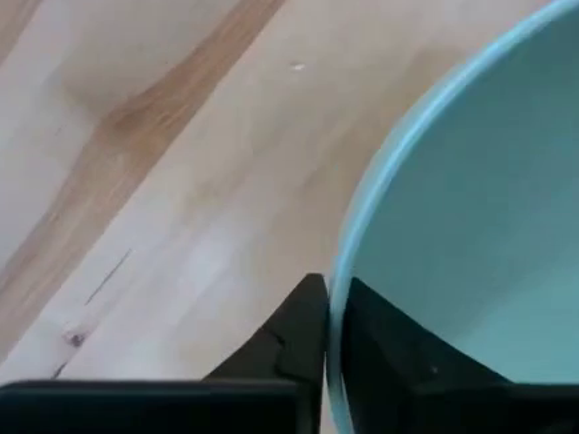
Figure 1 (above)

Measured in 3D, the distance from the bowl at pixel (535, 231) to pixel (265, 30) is 10.5 cm.
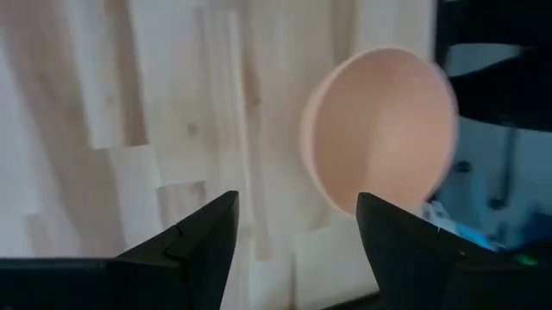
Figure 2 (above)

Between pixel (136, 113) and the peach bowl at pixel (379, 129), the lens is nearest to pixel (136, 113).
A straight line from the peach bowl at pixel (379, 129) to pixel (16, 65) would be 33.8 cm long.
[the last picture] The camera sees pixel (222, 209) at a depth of 8.6 cm.
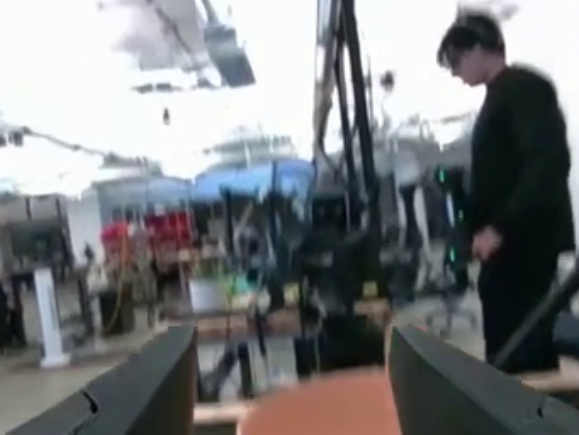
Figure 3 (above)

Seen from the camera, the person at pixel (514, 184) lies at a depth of 160.6 cm.
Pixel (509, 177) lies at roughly 162.5 cm from the camera.
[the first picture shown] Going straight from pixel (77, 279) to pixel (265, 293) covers 7.2 cm.
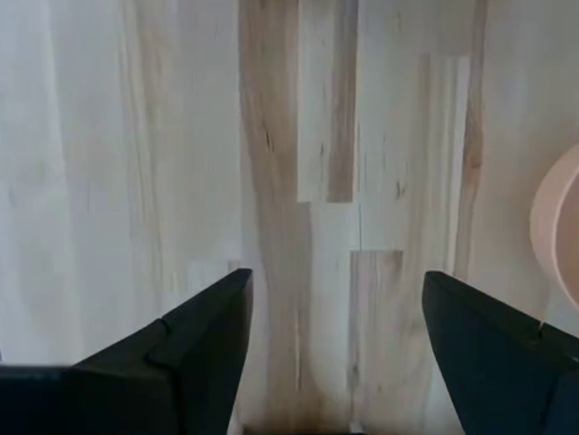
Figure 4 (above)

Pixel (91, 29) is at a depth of 29.9 cm.
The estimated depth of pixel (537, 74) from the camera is 30.7 cm.
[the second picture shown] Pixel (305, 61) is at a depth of 28.3 cm.
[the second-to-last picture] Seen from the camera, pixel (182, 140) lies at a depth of 525.1 cm.
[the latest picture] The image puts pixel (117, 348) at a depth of 6.6 cm.
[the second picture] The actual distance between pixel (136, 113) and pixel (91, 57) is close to 5.4 cm.
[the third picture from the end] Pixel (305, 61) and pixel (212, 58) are 9.3 cm apart.
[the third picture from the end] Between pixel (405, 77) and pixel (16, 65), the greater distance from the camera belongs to pixel (405, 77).
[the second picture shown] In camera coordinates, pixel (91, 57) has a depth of 22.3 cm.
